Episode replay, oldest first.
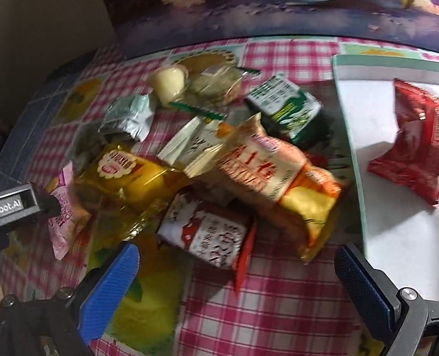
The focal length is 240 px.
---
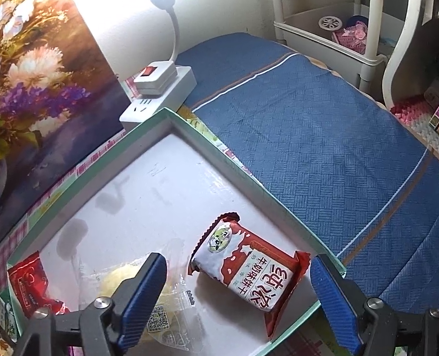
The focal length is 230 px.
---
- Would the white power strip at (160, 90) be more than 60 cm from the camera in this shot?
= no
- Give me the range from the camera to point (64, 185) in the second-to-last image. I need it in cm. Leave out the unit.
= 21.9
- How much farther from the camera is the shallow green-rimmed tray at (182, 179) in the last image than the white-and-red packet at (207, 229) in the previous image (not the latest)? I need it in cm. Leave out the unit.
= 6.4
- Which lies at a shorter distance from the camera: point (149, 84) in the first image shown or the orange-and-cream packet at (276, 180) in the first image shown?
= orange-and-cream packet at (276, 180) in the first image shown
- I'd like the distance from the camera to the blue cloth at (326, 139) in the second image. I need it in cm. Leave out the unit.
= 20.6
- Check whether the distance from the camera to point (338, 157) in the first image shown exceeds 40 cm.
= no
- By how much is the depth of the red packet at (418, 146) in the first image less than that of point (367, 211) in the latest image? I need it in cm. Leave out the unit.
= 4.6
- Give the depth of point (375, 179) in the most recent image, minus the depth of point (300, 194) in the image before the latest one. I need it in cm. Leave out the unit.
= 3.6
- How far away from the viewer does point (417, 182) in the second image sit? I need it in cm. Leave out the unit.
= 15.9
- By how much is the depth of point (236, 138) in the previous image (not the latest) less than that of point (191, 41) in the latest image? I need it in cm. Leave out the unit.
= 22.1
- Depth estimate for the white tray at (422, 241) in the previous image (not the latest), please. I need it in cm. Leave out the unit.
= 11.9
